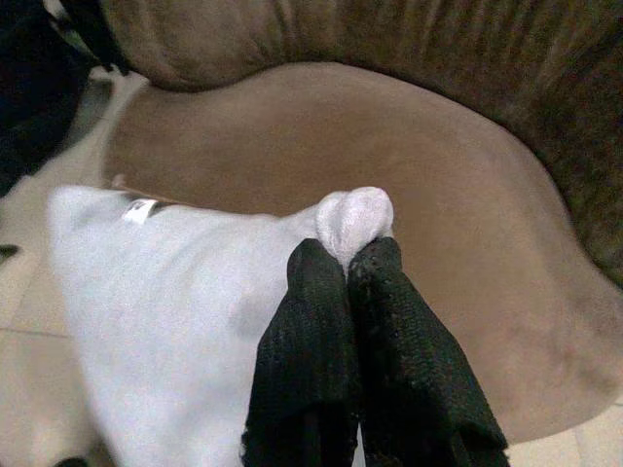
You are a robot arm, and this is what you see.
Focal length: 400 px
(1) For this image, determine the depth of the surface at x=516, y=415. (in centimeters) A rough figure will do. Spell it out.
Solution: forty-three centimetres
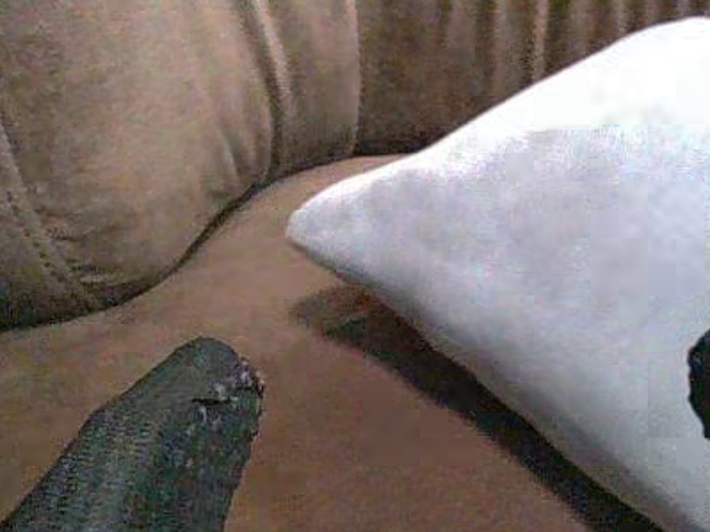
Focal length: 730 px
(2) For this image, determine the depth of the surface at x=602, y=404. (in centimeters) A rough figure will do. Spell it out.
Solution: twenty-four centimetres
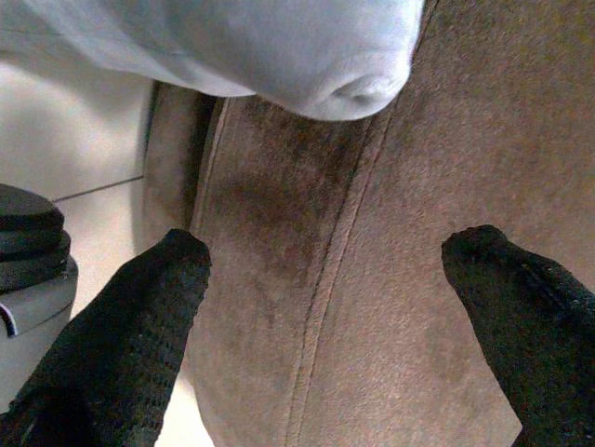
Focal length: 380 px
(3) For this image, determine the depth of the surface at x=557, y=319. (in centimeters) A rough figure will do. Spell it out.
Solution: six centimetres
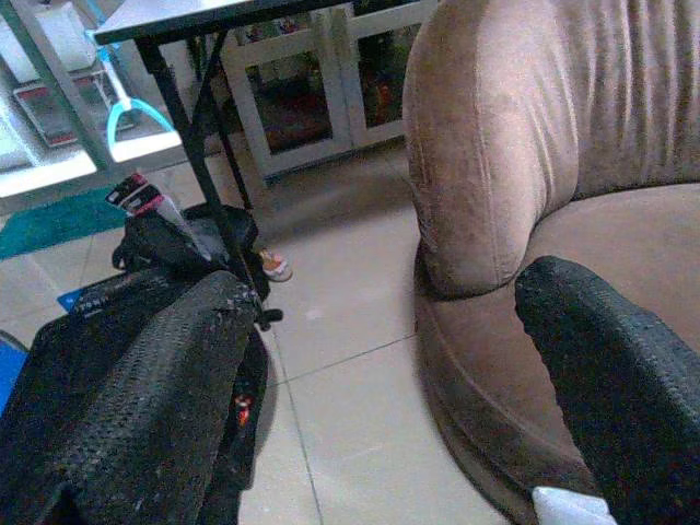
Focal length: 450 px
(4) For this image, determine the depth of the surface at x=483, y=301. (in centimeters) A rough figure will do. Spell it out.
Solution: sixty-two centimetres
